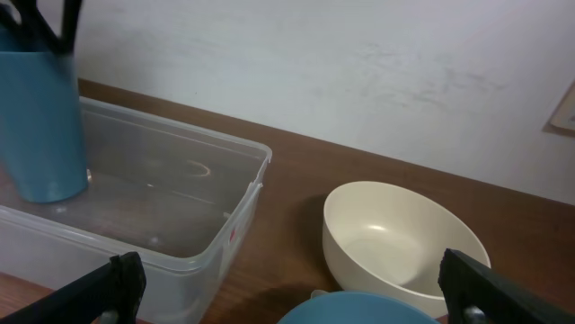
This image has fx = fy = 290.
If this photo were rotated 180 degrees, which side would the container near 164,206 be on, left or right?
Right.

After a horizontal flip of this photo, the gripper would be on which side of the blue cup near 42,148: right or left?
Left.

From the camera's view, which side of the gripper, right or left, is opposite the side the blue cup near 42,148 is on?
Right.

